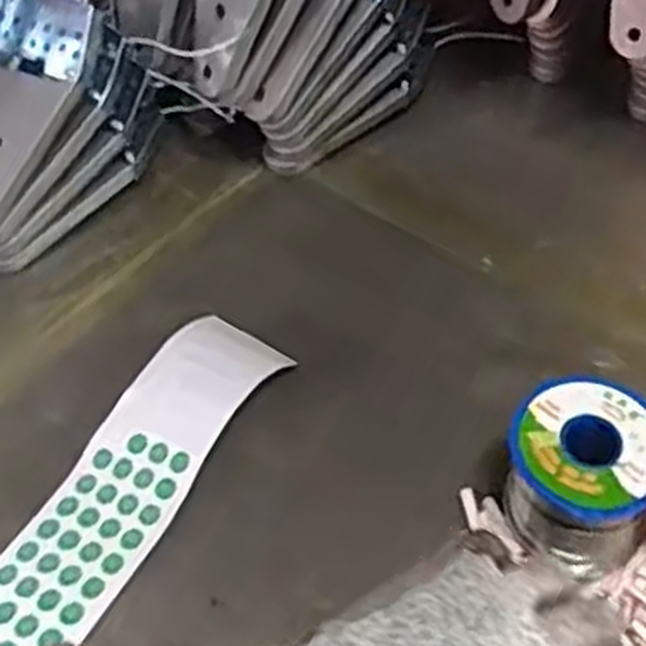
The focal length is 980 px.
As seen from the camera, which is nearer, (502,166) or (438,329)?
(438,329)

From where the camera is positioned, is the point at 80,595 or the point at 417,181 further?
the point at 417,181

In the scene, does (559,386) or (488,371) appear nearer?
(559,386)

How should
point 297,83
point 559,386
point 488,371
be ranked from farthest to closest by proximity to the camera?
point 297,83
point 488,371
point 559,386

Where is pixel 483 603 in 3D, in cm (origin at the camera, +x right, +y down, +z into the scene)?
(5.5, 9.5, 34.6)

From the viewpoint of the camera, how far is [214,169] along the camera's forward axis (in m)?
0.608

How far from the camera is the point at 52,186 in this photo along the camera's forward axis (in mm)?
551

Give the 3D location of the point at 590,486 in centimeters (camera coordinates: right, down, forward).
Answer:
(10.8, 6.5, 40.0)

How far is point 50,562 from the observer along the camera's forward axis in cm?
45.0

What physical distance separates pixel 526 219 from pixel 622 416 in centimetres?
19.1

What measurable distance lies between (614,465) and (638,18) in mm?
293

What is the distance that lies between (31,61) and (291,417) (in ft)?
0.787

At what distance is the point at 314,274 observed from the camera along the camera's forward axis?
55.2 cm

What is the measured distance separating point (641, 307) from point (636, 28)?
0.554 ft

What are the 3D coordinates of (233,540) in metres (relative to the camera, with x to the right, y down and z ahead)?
(-0.040, 0.096, 0.455)

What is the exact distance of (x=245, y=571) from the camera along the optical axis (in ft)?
1.475

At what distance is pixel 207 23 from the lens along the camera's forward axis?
549 millimetres

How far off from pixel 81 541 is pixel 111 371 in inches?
3.62

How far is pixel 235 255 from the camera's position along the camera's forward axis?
0.559 m

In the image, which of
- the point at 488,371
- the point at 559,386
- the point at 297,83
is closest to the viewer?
the point at 559,386

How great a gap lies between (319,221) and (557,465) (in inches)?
9.13

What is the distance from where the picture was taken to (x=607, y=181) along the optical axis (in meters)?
0.600

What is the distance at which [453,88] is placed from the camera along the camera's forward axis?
2.174 ft
